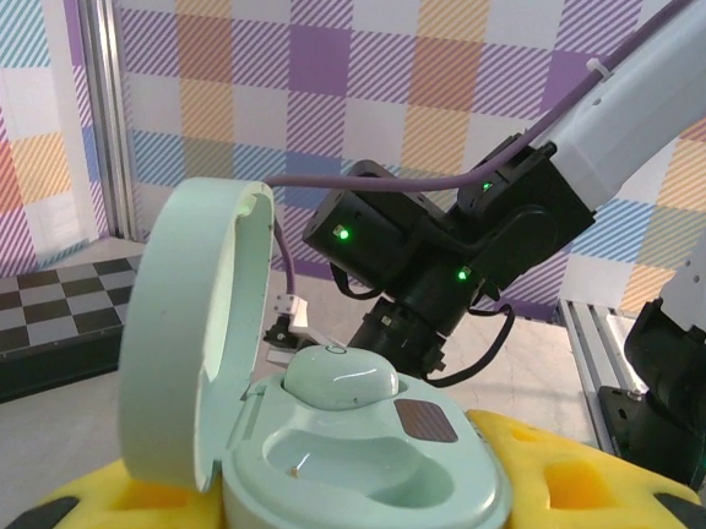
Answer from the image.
The mint green charging case located at 369,461 lies at roughly 6.9 centimeters from the camera.
The depth gap between the point at 49,523 and the farther point at 161,82 is 68.8 centimeters.
The picture puts the point at 204,127 at a depth of 75.7 centimeters.
